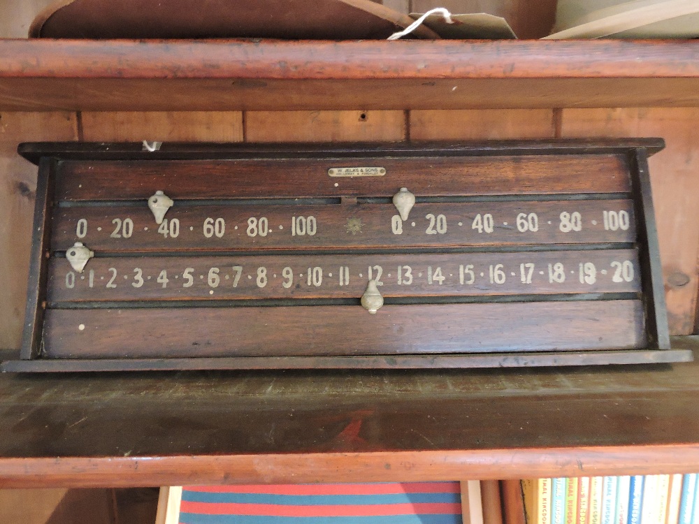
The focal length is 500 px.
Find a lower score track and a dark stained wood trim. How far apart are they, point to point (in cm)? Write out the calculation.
Lower score track: pixel (342, 274), depth ≈ 46.5 cm
Dark stained wood trim: pixel (326, 147), depth ≈ 46.9 cm
Difference in the image plane ≈ 12.0 cm
Depth difference = 46.9 - 46.5 = 0.4 cm
Straight-line distance = sqrt(difference in the image plane^2 + depth difference^2) = sqrt(12.0^2 + 0.4^2) = 12.0 cm
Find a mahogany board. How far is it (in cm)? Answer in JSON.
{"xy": [336, 242], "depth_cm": 46.9}
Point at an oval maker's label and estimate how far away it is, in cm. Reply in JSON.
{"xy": [356, 172], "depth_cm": 47.7}
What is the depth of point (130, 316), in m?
0.459
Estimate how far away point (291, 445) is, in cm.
34.8
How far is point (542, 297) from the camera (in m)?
0.464
